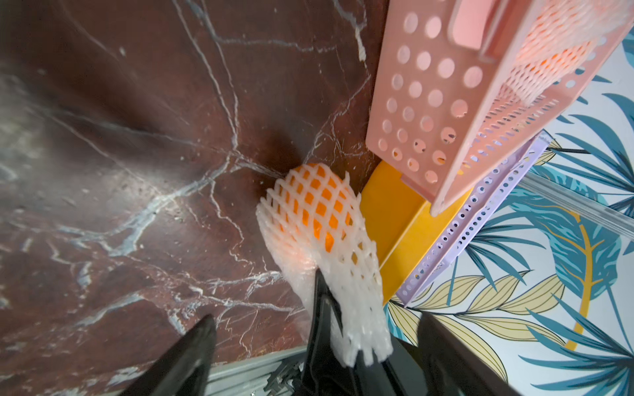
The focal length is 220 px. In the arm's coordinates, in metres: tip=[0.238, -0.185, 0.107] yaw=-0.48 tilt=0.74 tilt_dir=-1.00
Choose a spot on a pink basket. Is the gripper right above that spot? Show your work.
Pink basket: pixel (439, 132)
Spot straight below the gripper: (228, 196)
Offset right in the image ≈ 0.108 m
Offset up in the image ≈ 0.035 m
Image right, in the arm's axes = (cos(yaw), sin(yaw)) = (cos(-0.48), sin(-0.48)) = (0.887, -0.462)
Image up, in the arm's axes = (-sin(yaw), cos(yaw)) = (0.462, 0.887)
Move = offset right × image right + offset up × image up = 0.108 × (0.887, -0.462) + 0.035 × (0.462, 0.887) = (0.112, -0.019) m
Goal = tip + move = (0.238, -0.185) + (0.112, -0.019) = (0.350, -0.204) m
Length of the move = √(0.112² + (-0.019)²) = 0.114 m
Lined up (within 0.02 m)? 0.114 ≥ 0.02, so no
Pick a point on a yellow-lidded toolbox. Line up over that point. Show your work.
Yellow-lidded toolbox: pixel (404, 230)
Spot straight below the gripper: (228, 196)
Offset right in the image ≈ 0.114 m
Offset up in the image ≈ -0.057 m
Image right, in the arm's axes = (cos(yaw), sin(yaw)) = (cos(-0.48), sin(-0.48)) = (0.887, -0.462)
Image up, in the arm's axes = (-sin(yaw), cos(yaw)) = (0.462, 0.887)
Move = offset right × image right + offset up × image up = 0.114 × (0.887, -0.462) + (-0.057) × (0.462, 0.887) = (0.075, -0.103) m
Goal = tip + move = (0.238, -0.185) + (0.075, -0.103) = (0.313, -0.288) m
Length of the move = √(0.075² + (-0.103)²) = 0.127 m
Lined up before the move (within 0.02 m)? 0.127 ≥ 0.02, so no
